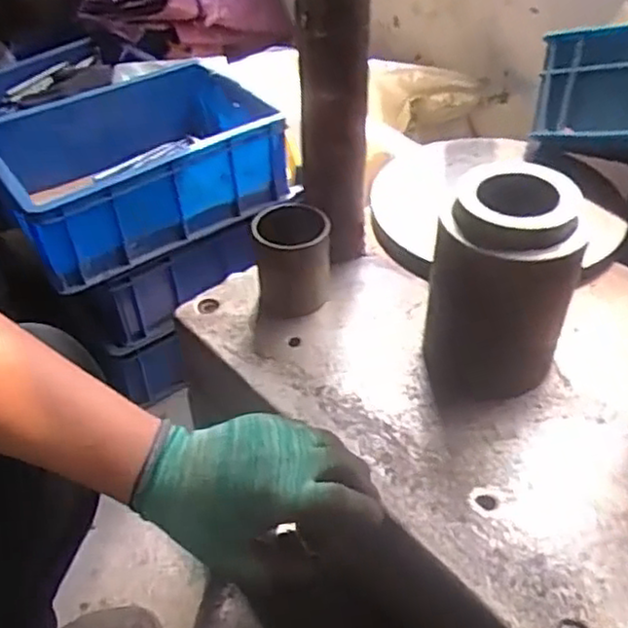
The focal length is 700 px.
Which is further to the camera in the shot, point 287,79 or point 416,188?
point 287,79

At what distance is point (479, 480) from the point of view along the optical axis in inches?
21.05

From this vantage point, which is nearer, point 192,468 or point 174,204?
point 192,468

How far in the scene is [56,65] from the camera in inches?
50.82

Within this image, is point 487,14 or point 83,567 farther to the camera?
point 487,14

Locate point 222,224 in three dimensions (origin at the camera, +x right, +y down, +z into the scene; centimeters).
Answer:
(-13.7, -13.4, 104.4)

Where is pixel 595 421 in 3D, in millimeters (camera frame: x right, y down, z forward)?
(226, 86, 571)

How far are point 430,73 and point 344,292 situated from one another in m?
0.57

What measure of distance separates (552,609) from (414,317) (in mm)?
288

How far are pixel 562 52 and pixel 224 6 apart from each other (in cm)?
75.1

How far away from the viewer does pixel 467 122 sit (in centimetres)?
119.5

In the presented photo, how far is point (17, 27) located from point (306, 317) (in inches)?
47.72

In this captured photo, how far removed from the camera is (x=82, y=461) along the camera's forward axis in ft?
1.55

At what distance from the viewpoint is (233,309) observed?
0.68m

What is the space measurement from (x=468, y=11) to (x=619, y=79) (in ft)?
1.80

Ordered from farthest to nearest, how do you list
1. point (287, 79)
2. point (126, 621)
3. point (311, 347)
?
point (287, 79) → point (126, 621) → point (311, 347)

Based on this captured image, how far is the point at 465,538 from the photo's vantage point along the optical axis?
1.644 feet

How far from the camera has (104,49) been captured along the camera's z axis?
1.31 metres

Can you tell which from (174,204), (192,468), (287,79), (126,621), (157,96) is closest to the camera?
(192,468)

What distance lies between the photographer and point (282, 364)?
24.70 inches

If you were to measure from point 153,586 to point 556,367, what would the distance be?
0.62 meters

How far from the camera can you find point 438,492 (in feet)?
1.73

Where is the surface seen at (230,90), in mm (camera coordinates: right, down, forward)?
(-134, -359, 1116)
